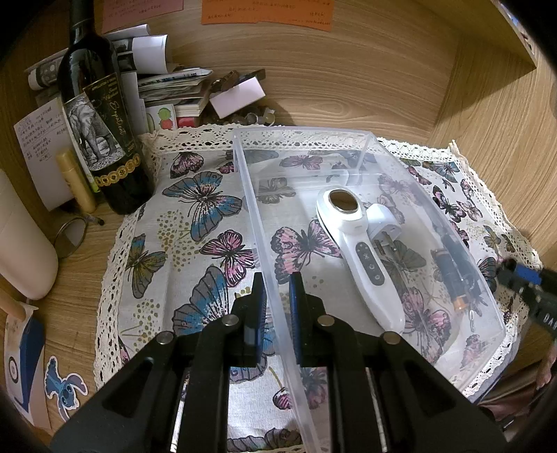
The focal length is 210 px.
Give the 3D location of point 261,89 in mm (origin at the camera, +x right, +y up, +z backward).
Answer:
(-23, 186, -252)

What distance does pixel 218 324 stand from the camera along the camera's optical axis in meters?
0.074

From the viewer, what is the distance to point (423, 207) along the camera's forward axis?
16.6cm

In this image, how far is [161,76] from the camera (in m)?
0.183

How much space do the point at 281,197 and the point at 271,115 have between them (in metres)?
0.144

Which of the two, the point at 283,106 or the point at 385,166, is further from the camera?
the point at 283,106

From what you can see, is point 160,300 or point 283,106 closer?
point 160,300

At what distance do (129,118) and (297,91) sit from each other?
27.5 centimetres

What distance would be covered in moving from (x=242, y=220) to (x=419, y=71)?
0.465 meters

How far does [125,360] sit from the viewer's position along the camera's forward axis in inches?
4.32

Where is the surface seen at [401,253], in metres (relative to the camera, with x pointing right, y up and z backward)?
(0.134, -0.031, -0.203)

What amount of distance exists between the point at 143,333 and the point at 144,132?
0.227 m

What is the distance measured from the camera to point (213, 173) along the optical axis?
0.252 meters

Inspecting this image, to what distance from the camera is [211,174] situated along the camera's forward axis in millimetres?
251

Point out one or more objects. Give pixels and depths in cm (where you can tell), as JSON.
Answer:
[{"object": "bin", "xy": [348, 136], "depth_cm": 22.2}, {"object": "cloth", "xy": [195, 223], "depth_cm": 20.5}, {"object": "bottle", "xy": [93, 115]}]

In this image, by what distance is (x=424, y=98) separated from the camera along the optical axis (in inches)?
13.21

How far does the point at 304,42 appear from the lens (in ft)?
0.827

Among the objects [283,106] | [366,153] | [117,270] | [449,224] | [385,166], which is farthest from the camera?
[283,106]
